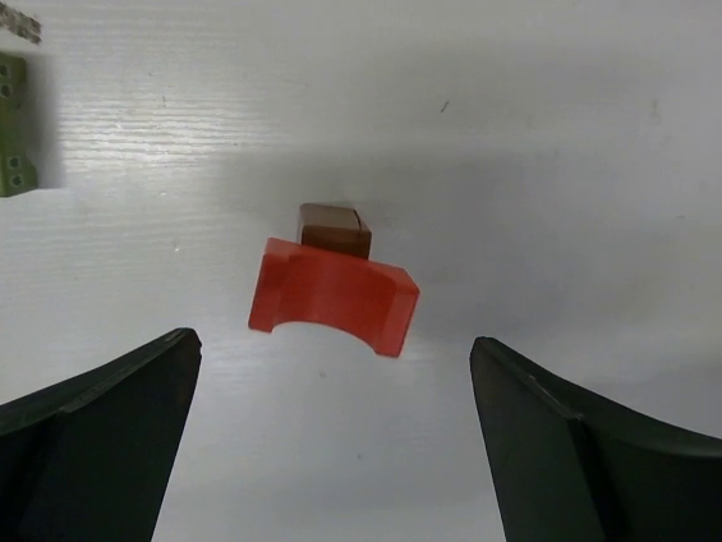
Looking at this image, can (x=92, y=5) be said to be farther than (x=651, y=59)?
No

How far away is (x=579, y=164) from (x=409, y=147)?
9.5 centimetres

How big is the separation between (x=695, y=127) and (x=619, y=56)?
2.44 inches

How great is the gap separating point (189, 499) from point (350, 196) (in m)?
0.21

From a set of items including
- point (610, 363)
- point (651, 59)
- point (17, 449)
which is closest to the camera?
point (17, 449)

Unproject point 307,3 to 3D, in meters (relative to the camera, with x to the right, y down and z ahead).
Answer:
(-0.025, -0.125, 0.237)

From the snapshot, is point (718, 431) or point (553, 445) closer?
point (553, 445)

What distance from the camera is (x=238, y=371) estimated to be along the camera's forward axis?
0.931 feet

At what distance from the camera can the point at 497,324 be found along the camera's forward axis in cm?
29.7

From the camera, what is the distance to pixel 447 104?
0.26 metres

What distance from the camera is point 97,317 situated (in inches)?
10.41

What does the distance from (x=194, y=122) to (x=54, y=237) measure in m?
0.09

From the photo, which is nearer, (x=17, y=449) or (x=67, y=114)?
(x=17, y=449)

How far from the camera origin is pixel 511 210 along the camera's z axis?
0.28m

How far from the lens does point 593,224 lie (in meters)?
0.29

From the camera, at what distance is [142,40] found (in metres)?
0.23

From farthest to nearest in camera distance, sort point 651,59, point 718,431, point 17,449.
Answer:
point 718,431 → point 651,59 → point 17,449

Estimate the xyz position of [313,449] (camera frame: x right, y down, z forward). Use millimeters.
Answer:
(-29, 110, 305)

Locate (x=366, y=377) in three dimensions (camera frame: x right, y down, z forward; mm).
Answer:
(3, 63, 296)

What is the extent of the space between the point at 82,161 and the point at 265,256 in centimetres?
12.9

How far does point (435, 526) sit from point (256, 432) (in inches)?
5.56

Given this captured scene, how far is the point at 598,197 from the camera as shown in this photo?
0.28m

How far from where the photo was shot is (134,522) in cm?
10.6
